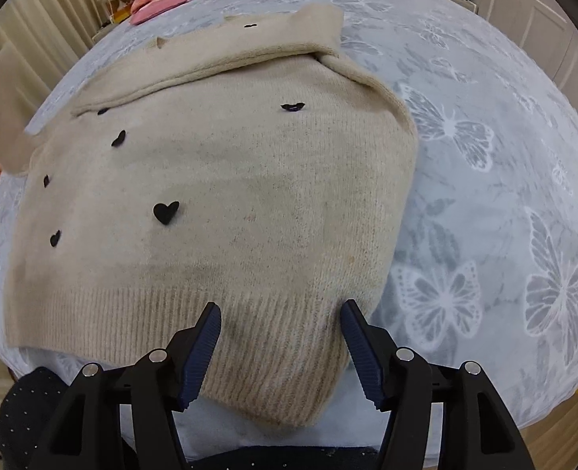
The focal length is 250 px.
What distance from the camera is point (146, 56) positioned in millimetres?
288

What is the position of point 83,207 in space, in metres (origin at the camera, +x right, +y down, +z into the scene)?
(-0.199, -0.030, 0.178)

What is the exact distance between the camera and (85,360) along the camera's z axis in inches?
4.95

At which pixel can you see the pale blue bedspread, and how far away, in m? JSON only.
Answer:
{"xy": [478, 177], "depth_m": 0.161}

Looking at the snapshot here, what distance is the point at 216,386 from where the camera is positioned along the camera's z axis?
119 mm

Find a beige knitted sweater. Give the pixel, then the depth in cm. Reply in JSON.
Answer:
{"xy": [239, 201], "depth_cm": 15.9}

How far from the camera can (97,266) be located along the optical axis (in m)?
0.15

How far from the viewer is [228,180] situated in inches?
6.56

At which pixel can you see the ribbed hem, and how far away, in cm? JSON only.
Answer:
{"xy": [271, 348], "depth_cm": 12.1}

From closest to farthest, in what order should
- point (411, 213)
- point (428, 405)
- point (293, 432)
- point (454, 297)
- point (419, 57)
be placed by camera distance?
point (428, 405)
point (293, 432)
point (454, 297)
point (411, 213)
point (419, 57)

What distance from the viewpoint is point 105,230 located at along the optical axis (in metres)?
0.17

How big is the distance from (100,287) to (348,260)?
0.587 ft

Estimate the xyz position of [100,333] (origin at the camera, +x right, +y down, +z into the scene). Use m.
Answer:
(-0.140, 0.072, 0.133)

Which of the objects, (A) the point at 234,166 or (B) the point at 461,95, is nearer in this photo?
(A) the point at 234,166

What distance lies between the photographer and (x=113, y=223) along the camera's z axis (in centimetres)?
16.7

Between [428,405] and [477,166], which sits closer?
[428,405]

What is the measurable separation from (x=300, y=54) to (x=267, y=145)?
13.0 cm

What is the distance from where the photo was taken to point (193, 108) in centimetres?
20.2

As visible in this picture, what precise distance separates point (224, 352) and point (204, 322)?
0.04 meters

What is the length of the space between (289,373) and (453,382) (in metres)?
0.08
